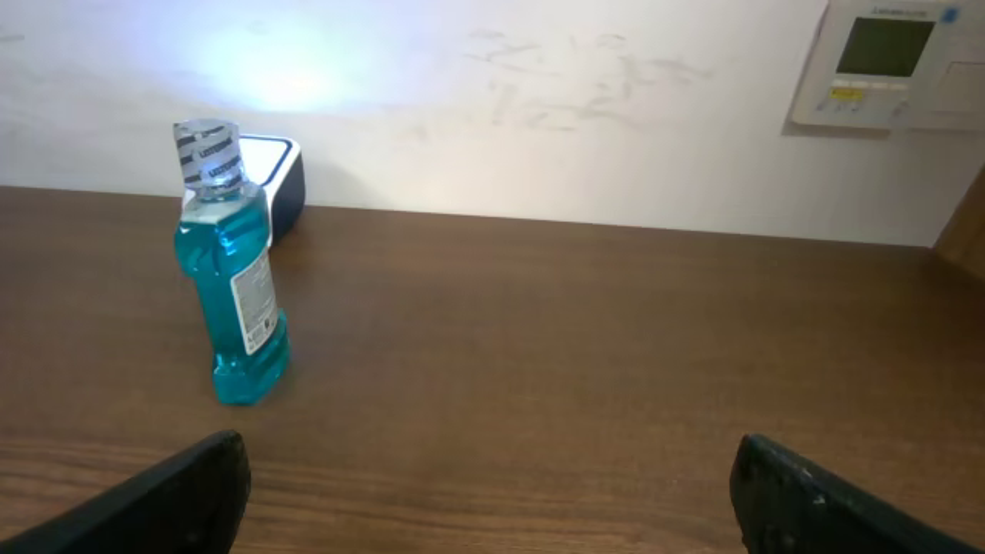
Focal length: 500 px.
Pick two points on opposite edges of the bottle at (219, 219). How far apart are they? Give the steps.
Physical size: about 17.8 cm
Edges: (203, 120), (250, 404)
Apparent size = sqrt((250 - 203)^2 + (404 - 120)^2) = 288 px
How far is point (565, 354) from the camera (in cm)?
39.9
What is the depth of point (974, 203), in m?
0.599
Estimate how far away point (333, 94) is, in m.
0.569
